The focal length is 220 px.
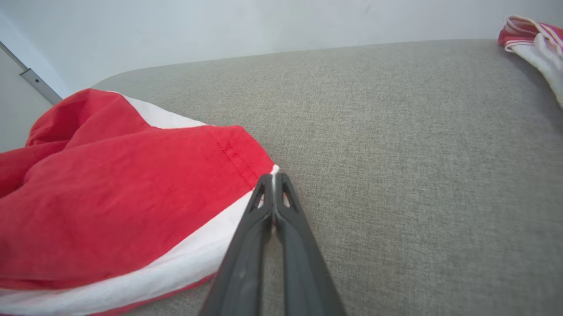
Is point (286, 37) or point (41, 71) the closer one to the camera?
point (286, 37)

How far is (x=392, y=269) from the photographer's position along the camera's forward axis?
8.9cm

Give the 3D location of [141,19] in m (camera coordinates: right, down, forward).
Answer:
(-0.309, -0.301, 0.470)

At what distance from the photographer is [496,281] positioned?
8.0 centimetres

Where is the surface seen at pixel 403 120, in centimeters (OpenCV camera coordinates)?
(7.8, -2.3, 14.0)

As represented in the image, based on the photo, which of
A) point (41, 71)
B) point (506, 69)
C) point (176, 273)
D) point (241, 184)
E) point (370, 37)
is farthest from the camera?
point (41, 71)

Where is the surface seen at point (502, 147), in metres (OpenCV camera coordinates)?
(0.121, -0.005, 0.116)

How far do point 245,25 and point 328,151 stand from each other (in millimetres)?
391

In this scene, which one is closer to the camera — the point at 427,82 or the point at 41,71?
the point at 427,82

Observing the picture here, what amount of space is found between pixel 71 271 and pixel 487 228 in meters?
0.193

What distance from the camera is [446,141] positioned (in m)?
0.123

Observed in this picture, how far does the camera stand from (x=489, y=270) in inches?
3.24

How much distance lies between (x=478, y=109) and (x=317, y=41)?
326mm

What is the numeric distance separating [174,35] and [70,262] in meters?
0.509

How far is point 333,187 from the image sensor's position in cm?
11.6

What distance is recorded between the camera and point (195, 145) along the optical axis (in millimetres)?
137

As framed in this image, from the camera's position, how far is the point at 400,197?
10.6 cm

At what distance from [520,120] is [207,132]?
7.61 inches

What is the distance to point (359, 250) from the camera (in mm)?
95

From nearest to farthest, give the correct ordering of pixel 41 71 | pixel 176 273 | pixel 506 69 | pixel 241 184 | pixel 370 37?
1. pixel 176 273
2. pixel 241 184
3. pixel 506 69
4. pixel 370 37
5. pixel 41 71

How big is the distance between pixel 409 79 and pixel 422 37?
254mm

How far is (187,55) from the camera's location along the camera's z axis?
1.648 feet

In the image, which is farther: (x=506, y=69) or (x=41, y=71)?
(x=41, y=71)
